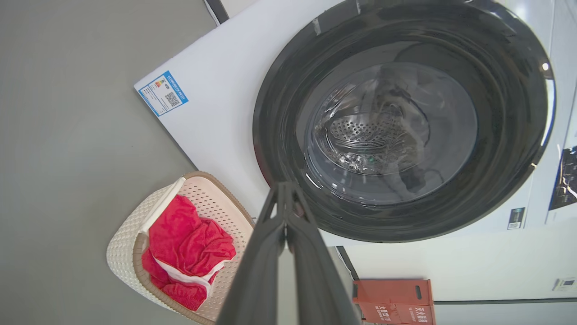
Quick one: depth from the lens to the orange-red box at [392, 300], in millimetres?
Roughly 1373 mm
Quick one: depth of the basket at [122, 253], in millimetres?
Roughly 341 mm
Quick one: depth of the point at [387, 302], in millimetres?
Roughly 1368 mm
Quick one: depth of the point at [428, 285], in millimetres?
Roughly 1381 mm
